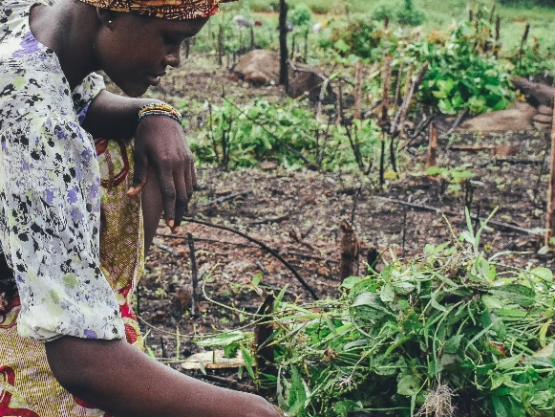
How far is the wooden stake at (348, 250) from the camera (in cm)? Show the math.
Edge pixels: (345, 221), (345, 279)
Actual size ≈ 17.8 cm
Apparent size = 279 − 221 = 58 px
Focal length ≈ 900 px
Distance from the camera = focal length × actual size / apparent size = 900 × 17.8 / 58 = 276.2 cm
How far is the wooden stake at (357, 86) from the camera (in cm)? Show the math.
Edge pixels: (358, 59), (357, 119)
Actual size ≈ 39.4 cm
Apparent size = √((358 − 357)² + (119 − 59)²) = 60 px
Distance from the camera = focal length × actual size / apparent size = 900 × 39.4 / 60 = 591.0 cm
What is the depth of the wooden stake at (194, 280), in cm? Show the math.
Edge pixels: (191, 234), (196, 317)
Actual size ≈ 26.7 cm
Apparent size = √((196 − 191)² + (317 − 234)²) = 83 px
Distance from the camera = focal length × actual size / apparent size = 900 × 26.7 / 83 = 289.5 cm
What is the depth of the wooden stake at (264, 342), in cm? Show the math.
Edge pixels: (264, 298), (265, 377)
Actual size ≈ 22.2 cm
Apparent size = √((265 − 264)² + (377 − 298)²) = 79 px
Distance from the camera = focal length × actual size / apparent size = 900 × 22.2 / 79 = 252.9 cm
